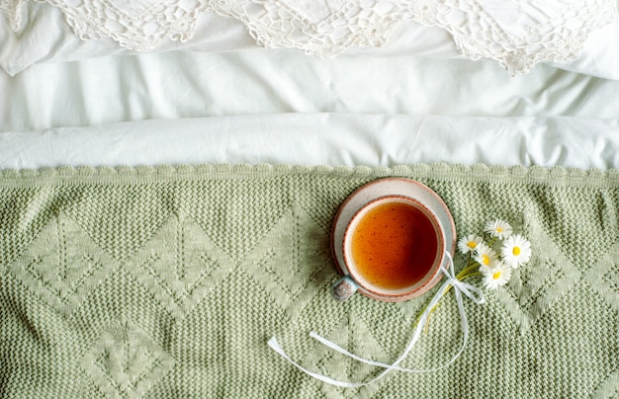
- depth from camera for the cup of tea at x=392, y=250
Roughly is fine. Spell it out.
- Sixty-nine centimetres
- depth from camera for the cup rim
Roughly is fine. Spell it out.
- Sixty-nine centimetres
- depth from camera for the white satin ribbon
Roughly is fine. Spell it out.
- Seventy-one centimetres
